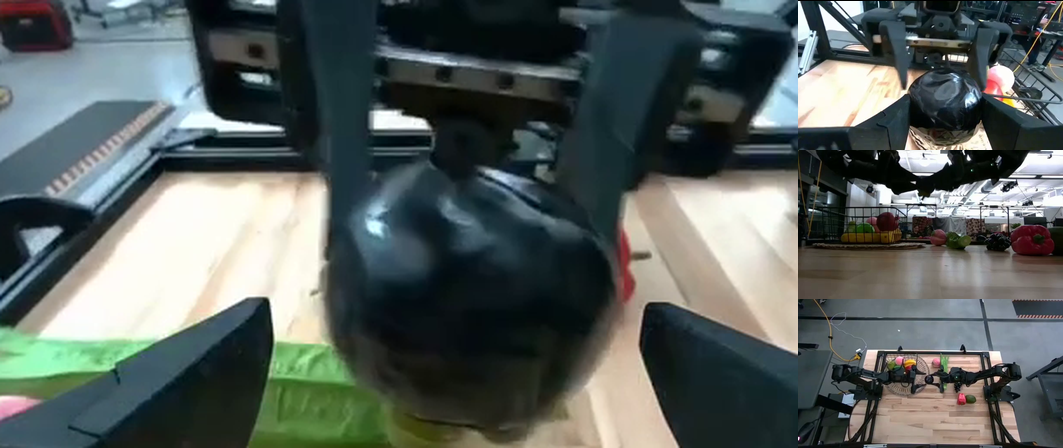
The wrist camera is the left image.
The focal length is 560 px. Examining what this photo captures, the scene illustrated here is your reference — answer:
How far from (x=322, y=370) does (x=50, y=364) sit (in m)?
0.147

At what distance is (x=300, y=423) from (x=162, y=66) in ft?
13.346

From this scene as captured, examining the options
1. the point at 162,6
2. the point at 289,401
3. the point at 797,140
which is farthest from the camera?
the point at 162,6

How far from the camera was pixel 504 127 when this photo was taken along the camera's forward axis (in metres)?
0.189

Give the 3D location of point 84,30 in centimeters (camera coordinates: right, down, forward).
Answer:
(-261.2, -161.0, 475.4)

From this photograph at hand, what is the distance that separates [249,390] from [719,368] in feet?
0.243

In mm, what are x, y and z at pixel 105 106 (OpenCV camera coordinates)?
(-1676, -669, 3265)

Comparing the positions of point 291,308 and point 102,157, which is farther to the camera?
point 102,157

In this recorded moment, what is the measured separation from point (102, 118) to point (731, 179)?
325.3 centimetres

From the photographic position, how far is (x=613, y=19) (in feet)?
0.547

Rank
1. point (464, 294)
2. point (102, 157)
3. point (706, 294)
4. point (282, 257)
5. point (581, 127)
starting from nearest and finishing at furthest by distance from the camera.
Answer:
point (464, 294)
point (581, 127)
point (706, 294)
point (282, 257)
point (102, 157)

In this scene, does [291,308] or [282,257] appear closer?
[291,308]

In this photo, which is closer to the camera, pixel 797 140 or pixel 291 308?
pixel 291 308

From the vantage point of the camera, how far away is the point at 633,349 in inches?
14.45

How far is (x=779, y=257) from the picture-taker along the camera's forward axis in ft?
1.456

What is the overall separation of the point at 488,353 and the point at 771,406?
4.5cm

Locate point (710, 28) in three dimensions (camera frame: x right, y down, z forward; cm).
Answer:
(9.6, -6.0, 16.9)

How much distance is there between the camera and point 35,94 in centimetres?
349.3

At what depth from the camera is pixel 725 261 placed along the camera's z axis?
44.3 cm

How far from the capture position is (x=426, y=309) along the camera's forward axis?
0.335 feet

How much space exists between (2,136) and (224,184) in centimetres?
306.2

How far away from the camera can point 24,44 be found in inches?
166.93

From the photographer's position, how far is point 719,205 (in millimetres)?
517
